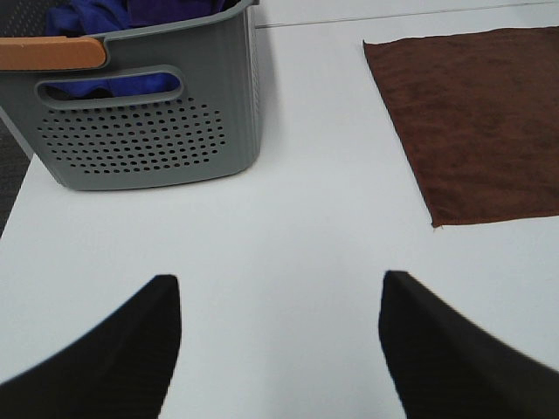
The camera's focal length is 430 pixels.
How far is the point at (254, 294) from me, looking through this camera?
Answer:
39.0cm
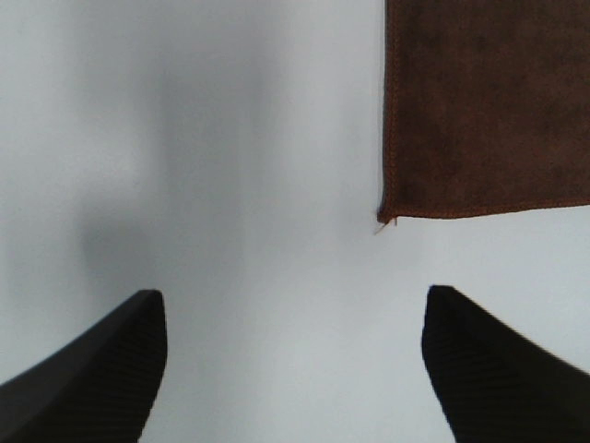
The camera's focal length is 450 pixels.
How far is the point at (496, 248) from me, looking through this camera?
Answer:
22.1cm
